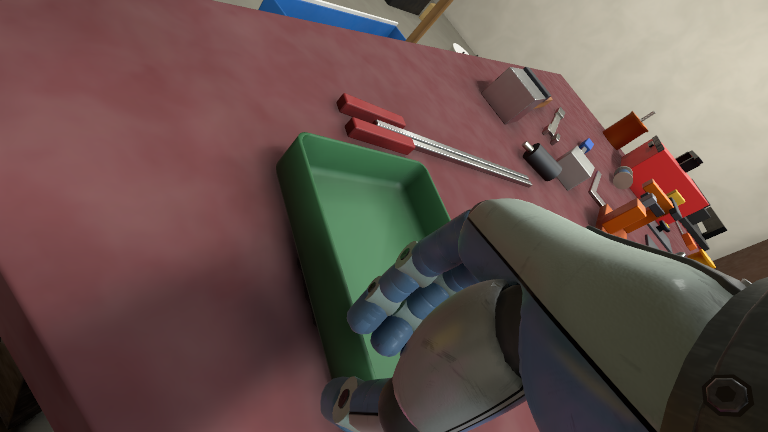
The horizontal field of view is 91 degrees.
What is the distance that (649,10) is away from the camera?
381.5cm

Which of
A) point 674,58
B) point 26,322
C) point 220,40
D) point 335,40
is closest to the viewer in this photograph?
point 26,322

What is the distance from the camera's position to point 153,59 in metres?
0.241

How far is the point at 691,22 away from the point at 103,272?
5.053m

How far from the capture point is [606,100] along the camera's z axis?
13.803ft

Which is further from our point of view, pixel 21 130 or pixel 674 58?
pixel 674 58

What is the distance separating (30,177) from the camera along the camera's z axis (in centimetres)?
16.2

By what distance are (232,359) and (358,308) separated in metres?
0.070

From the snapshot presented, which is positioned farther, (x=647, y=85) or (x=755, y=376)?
(x=647, y=85)

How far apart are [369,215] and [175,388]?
17.3 cm

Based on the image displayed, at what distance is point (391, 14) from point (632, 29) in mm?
2550

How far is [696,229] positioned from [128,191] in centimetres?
272.3

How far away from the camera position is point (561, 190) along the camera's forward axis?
72.2 centimetres

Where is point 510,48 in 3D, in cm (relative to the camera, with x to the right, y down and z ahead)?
(152.0, -201.2, 456.8)

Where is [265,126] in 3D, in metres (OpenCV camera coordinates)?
(-0.086, -0.065, 0.276)

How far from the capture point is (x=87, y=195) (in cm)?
17.3

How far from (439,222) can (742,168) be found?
4952 millimetres

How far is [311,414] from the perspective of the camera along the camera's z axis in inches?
7.33

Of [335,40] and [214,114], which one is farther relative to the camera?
[335,40]

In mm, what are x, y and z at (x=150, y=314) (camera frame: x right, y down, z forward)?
(-101, 43, 164)

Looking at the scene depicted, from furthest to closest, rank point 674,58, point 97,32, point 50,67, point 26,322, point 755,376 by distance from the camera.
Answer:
point 674,58 → point 97,32 → point 50,67 → point 26,322 → point 755,376

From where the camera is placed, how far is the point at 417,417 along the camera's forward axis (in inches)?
3.31

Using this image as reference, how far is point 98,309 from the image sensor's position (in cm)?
15.3
